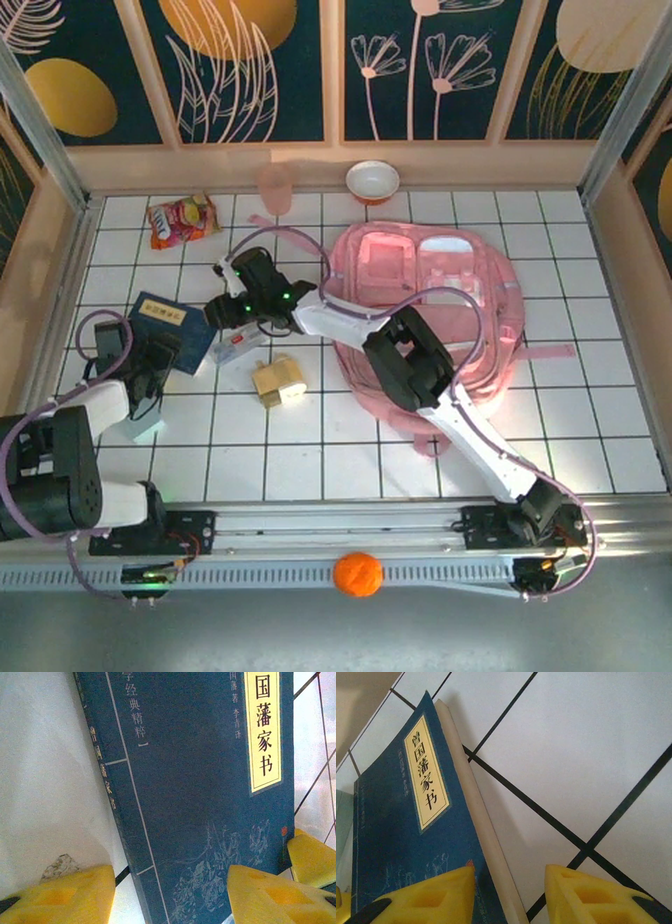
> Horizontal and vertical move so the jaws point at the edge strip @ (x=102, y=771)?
left 2.6 cm and up 4.6 cm
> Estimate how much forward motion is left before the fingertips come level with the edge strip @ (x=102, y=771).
0.7 cm
